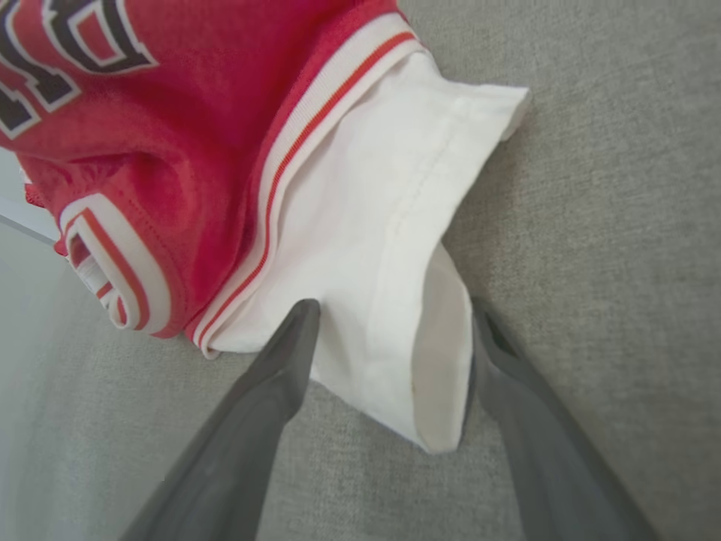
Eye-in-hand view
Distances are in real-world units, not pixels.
pixel column 473, row 44 to pixel column 206, row 55 dist ... 9.0 centimetres
pixel column 231, row 315 to pixel column 185, row 183 dist ... 5.2 centimetres
pixel column 319, row 225 to pixel column 251, row 285 dist ... 4.1 centimetres
less depth (pixel column 473, row 44 vs pixel column 231, row 315) ... pixel column 473, row 44
depth reading for pixel column 185, row 183 ... 14.1 centimetres
pixel column 251, row 285 depth estimate ... 15.5 centimetres
sensor-to-pixel column 206, row 55 distance ... 12.9 centimetres
camera range to pixel column 319, row 225 ... 13.5 centimetres
